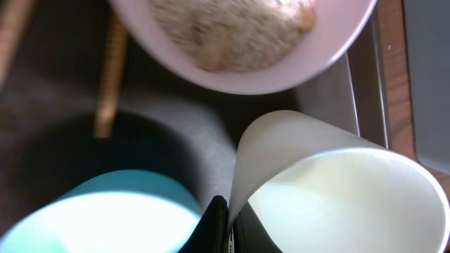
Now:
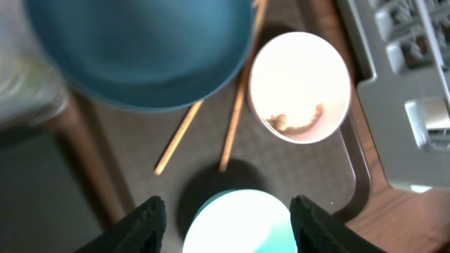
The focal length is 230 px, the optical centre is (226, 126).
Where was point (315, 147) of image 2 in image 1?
[295, 97]
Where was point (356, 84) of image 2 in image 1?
out of view
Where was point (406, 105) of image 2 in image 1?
out of view
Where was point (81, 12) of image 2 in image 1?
out of view
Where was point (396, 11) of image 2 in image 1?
out of view
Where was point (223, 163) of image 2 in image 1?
[102, 122]
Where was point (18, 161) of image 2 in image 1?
out of view
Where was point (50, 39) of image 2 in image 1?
out of view
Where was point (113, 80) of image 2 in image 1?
out of view
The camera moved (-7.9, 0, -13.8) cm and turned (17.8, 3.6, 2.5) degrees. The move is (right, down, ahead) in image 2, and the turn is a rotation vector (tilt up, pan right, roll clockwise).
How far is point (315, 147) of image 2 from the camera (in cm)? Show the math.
Same point in image 1: (295, 97)
Lens distortion: small
Corrected for the turn = (295, 97) rotated by (-17.8, -3.6, -2.5) degrees = (280, 166)
Shift in x = 280 - 315 = -35 px
Pixels from centre = 280 - 226 = 54 px
Depth = (focal length · move right - pixels from centre · move ahead) / shift = (230 · (-7.9) - 54 · (-13.8)) / (-35) = (-1817 - (-745.2)) / (-35) = -1071.8 / (-35) = 30.6 cm
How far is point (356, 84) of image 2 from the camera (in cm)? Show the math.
Same point in image 1: out of view, so can't triangulate
Depth ≈ 32.1 cm
